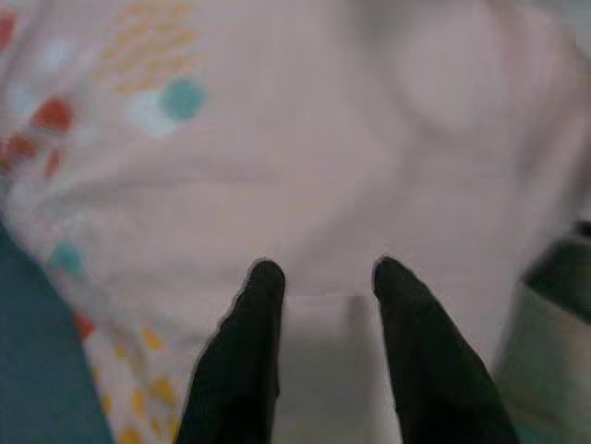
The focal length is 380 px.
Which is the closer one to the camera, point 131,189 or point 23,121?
point 131,189

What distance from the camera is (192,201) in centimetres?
19.0

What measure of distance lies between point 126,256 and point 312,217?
0.340ft

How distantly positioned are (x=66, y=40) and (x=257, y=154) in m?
0.154

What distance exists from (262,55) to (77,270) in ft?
0.526

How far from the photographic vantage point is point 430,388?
66 millimetres

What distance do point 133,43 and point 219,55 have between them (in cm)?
5.6

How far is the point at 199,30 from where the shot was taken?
0.193 m

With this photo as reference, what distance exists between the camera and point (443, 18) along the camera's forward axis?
183 mm

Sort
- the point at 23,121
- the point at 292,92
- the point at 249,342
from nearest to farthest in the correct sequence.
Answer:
1. the point at 249,342
2. the point at 292,92
3. the point at 23,121

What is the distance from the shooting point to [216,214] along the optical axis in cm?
18.6

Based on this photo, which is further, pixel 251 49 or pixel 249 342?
pixel 251 49

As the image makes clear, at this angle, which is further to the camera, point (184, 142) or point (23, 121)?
point (23, 121)

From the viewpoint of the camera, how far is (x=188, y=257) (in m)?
0.187

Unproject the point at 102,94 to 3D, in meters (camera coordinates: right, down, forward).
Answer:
(-0.112, -0.072, 0.215)

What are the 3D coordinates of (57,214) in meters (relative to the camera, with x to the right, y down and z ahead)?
(-0.147, -0.005, 0.229)

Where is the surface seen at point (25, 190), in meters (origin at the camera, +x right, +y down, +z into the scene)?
(-0.185, -0.021, 0.254)

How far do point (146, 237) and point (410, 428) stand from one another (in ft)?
0.536

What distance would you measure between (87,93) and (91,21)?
0.042 metres

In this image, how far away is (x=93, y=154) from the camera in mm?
211

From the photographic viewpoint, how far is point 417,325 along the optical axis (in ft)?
0.248

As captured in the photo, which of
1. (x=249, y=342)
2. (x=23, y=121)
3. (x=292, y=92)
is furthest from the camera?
(x=23, y=121)

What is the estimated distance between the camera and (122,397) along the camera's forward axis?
233 millimetres
